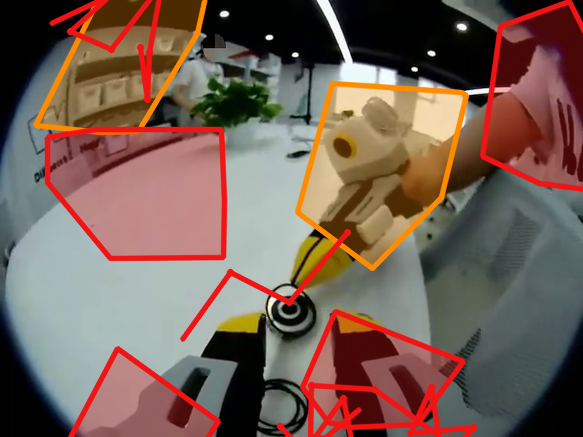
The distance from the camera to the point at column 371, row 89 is 368 cm.
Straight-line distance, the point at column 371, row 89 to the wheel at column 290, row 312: 521 cm.
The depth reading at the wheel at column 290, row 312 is 15 cm.
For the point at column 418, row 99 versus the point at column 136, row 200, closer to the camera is the point at column 136, row 200.
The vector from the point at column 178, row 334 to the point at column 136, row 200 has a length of 37 cm.
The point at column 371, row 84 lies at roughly 361 cm from the camera.
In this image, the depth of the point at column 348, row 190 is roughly 21 cm.
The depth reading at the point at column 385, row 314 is 17 cm.
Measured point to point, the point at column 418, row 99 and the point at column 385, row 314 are 534 cm apart.
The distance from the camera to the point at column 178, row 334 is 13 cm.
